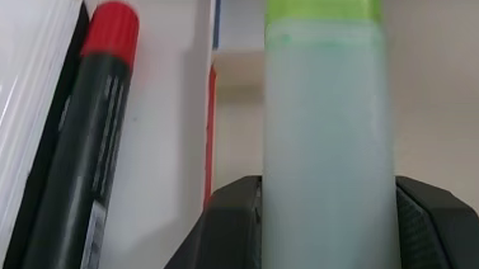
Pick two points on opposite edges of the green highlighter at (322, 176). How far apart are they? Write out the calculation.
True size ≈ 2.3 cm
Edges: (263, 176), (393, 176)
Size in pixels = 393 - 263 = 130 px
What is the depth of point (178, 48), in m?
0.174
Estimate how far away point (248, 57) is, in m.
0.158
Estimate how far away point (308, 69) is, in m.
0.097
